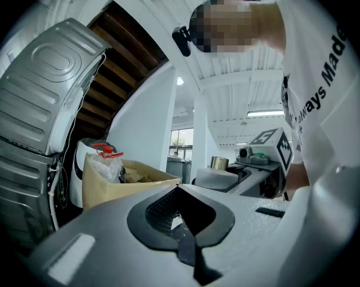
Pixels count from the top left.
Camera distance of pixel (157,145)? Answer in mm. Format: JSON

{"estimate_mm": 897}

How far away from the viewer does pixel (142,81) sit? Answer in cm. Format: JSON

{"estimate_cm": 123.4}

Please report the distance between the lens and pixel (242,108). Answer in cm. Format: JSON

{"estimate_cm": 222.2}

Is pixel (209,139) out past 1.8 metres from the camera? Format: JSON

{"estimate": true}

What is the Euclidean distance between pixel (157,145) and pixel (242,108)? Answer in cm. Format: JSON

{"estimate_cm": 270.7}

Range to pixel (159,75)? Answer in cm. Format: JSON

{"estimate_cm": 135.3}

